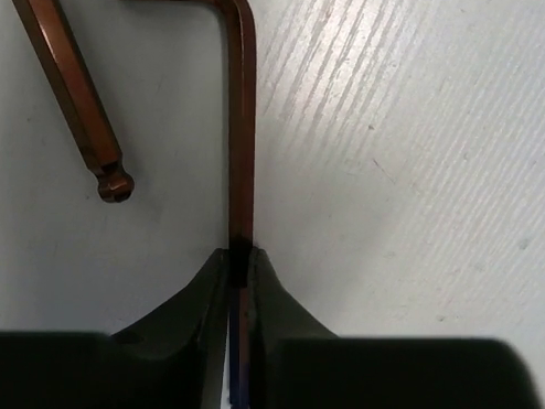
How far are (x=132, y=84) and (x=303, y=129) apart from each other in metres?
0.052

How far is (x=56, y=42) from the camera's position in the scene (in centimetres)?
11.1

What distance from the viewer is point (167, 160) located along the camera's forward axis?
0.438 ft

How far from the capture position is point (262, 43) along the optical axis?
123 mm

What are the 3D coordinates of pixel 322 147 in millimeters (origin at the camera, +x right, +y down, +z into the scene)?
(16, -18, 137)

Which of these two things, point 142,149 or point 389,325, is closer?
point 142,149

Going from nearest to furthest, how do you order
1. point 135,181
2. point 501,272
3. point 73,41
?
point 73,41
point 135,181
point 501,272

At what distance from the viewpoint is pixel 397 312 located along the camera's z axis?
16.3 cm

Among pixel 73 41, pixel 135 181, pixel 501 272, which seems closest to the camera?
pixel 73 41

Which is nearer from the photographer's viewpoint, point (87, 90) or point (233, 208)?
point (87, 90)

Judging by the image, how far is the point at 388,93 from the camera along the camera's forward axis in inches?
5.21

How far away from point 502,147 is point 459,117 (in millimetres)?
19

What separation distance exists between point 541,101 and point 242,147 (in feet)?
0.313

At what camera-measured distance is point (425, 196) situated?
14.6 cm

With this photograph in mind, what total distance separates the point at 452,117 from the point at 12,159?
0.137 m

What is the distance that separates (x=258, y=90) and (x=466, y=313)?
0.378 ft

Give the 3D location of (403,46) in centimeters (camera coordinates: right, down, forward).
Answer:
(3.8, -4.6, 12.8)

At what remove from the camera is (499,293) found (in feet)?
0.539

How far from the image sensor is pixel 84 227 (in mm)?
139

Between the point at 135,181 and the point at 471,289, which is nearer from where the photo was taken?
the point at 135,181

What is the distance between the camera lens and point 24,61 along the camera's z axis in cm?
11.9

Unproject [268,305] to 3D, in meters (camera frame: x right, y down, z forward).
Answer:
(-0.001, 0.022, 0.093)
